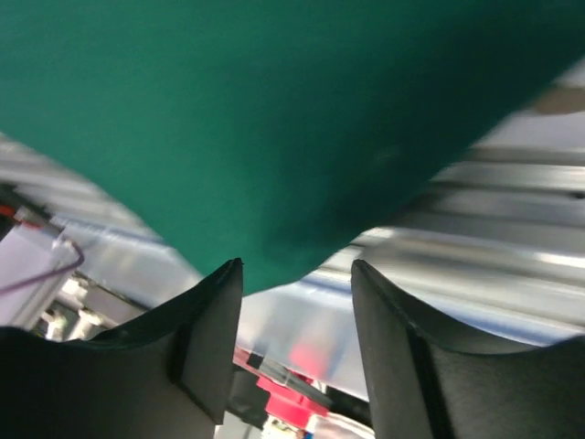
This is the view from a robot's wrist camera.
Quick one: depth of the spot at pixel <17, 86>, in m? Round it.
Its depth is about 0.14 metres.
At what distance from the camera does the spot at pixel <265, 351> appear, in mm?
The spot at pixel <265, 351> sits about 612 millimetres away.
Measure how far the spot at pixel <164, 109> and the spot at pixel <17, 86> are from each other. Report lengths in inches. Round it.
Straight line: 3 inches.
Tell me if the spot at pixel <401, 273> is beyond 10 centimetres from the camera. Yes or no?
yes
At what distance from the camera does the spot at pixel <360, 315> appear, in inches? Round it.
It's roughly 5 inches from the lens.
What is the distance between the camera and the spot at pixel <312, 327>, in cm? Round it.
Roughly 30 centimetres from the viewpoint.
